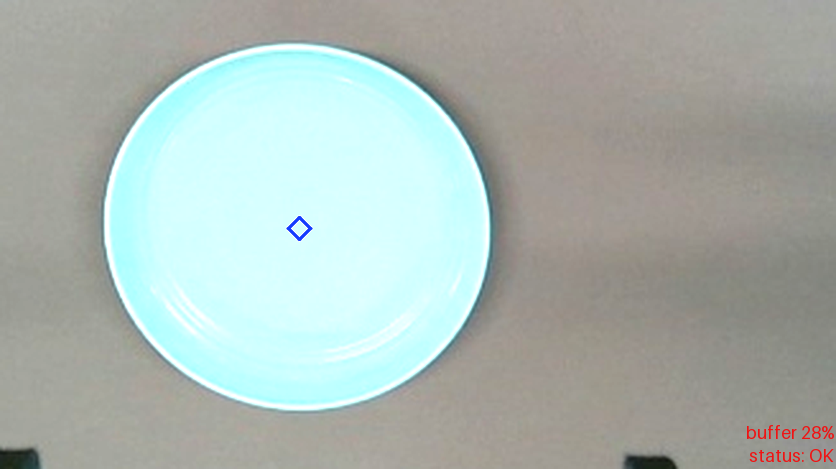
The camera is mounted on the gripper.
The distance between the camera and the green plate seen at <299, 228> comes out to 53 cm.
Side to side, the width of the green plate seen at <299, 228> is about 20 cm.
